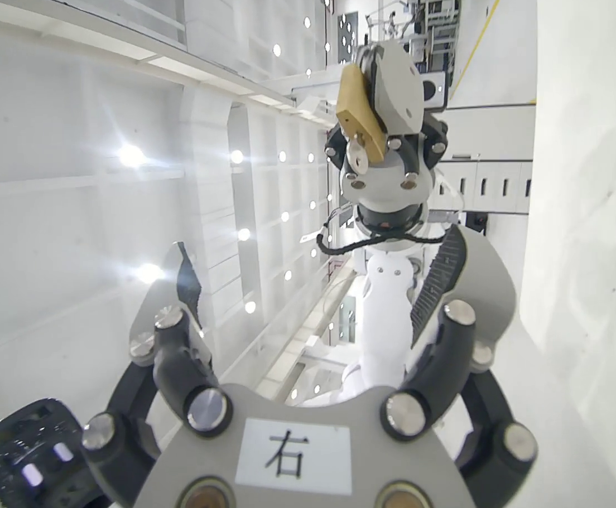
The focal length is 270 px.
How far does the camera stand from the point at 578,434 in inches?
49.50

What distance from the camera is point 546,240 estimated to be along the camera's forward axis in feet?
1.27

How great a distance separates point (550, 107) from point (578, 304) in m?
0.27

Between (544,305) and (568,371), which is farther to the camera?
(544,305)

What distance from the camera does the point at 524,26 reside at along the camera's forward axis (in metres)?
2.10

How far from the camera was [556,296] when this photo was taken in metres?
0.36

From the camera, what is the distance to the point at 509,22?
95.63 inches

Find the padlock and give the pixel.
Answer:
[361, 109]

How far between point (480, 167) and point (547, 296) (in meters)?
1.62

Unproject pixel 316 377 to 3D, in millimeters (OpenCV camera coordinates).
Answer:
(244, 2984, 6787)

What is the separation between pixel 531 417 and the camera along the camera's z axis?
1.78 metres

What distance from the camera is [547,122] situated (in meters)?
0.36

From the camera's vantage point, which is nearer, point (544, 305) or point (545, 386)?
point (544, 305)

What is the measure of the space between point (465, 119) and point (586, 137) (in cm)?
171.2

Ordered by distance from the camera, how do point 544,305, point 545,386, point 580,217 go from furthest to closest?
point 545,386, point 544,305, point 580,217

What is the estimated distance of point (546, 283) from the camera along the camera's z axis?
39.3cm

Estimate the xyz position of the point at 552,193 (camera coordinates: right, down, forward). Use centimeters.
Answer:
(34.7, -8.5, 36.5)
